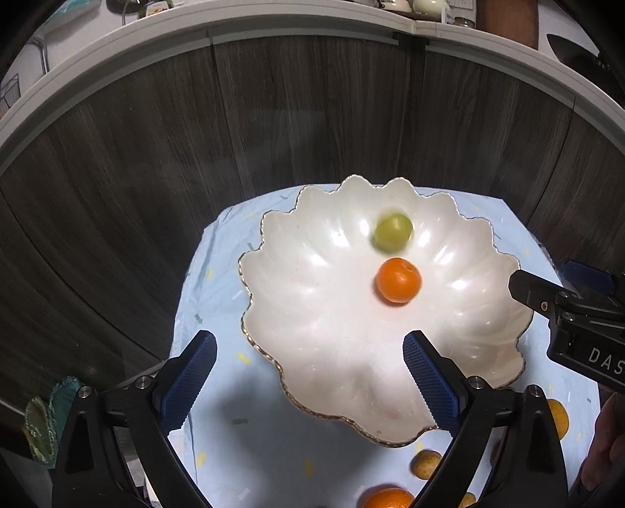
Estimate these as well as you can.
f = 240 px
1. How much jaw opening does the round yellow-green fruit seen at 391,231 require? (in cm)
4.3 cm.
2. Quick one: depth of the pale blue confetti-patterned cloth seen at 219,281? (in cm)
26.7 cm.
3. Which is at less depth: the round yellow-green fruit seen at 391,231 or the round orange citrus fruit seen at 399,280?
The round orange citrus fruit.
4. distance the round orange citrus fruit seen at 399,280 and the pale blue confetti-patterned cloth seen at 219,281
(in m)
0.196 m.
